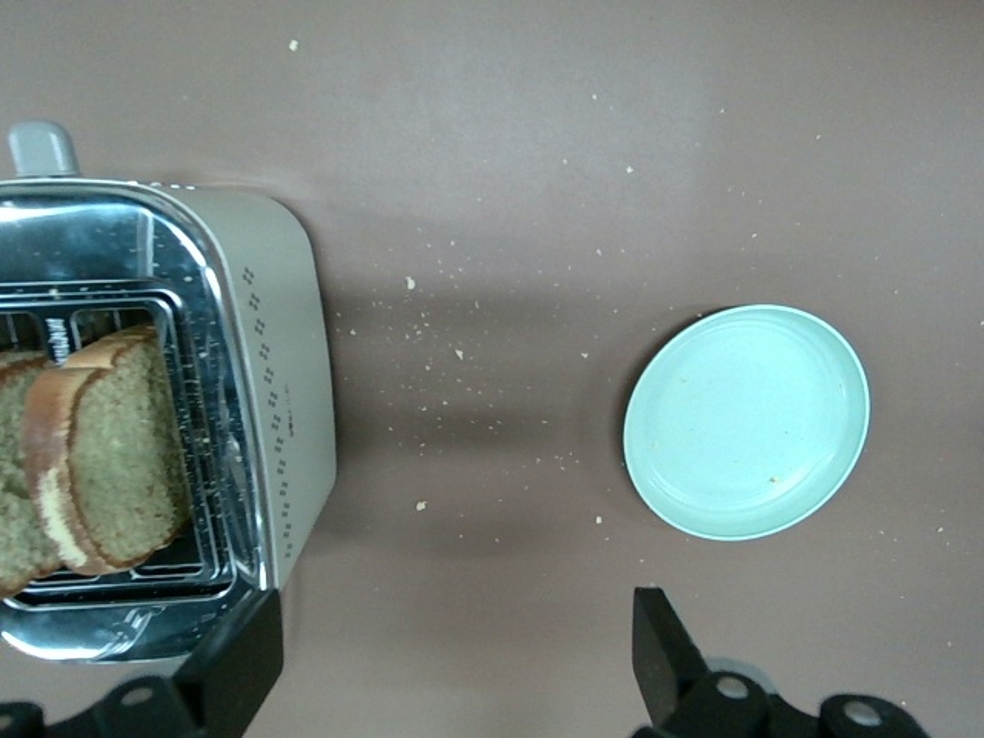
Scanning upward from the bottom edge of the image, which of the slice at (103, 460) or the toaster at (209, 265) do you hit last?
the toaster
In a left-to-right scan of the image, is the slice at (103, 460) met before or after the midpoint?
before
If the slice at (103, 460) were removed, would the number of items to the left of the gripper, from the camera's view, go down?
yes
